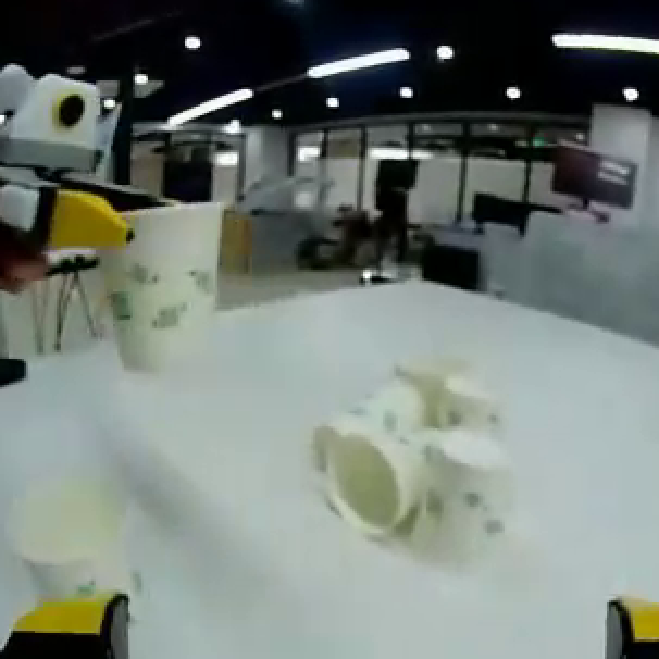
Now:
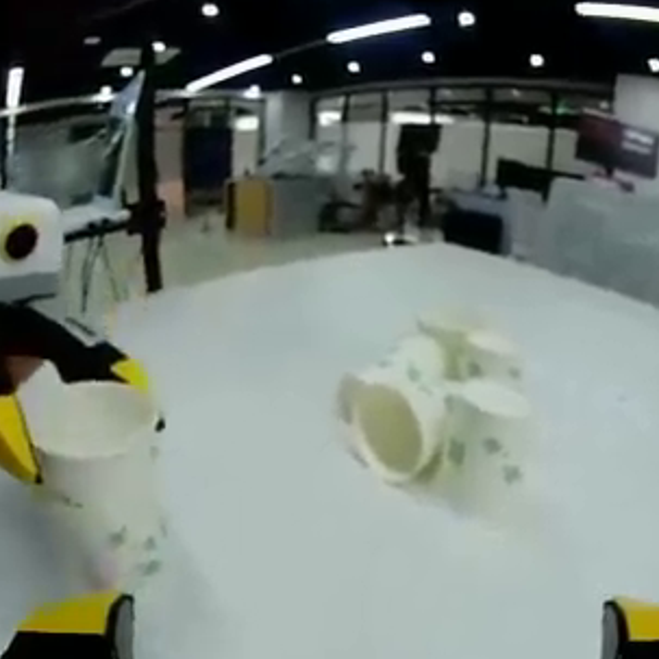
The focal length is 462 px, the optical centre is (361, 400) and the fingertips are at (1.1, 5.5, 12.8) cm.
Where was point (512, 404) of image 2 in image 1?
[493, 456]
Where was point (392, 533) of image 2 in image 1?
[369, 591]
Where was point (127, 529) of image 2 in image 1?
[95, 584]
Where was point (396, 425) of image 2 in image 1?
[373, 477]
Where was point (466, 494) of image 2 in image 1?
[446, 547]
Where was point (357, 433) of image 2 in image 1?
[333, 485]
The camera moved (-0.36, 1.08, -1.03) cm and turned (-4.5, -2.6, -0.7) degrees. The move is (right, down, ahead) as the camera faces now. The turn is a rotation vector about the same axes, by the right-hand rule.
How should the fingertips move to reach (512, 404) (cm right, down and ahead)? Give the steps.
In image 1: (493, 456)
Lens distortion: small
Without the rotation = (493, 456) rotated by (4.5, 2.6, 0.7) degrees = (515, 422)
Disparity in y = 422 - 404 = 18 px
Pixels from centre = 422 - 400 = 22 px
Depth = (focal length · move down - pixels from centre · move ahead) / disparity = (462 · 1.08 - 22 · (-1.03)) / 18 = (498.96 - (-22.66)) / 18 = 521.62 / 18 = 29.0 cm
Right of the camera ≈ 9.8 cm
Down from the camera ≈ 0.2 cm
Offset = (right, down, depth) - fingertips = (9.8, 0.2, 29.0) - (1.1, 5.5, 12.8) = (8.7, -5.3, 16.2) cm
Between the fingers? no
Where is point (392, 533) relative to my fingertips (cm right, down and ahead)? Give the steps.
In image 1: (369, 591)
Lens distortion: too large to triangulate
Estimated depth ≈ 29.1 cm
Right of the camera ≈ 2.0 cm
Down from the camera ≈ 8.6 cm
Offset = (right, down, depth) - fingertips = (2.0, 8.6, 29.1) - (1.1, 5.5, 12.8) = (0.9, 3.1, 16.3) cm
Between the fingers? no
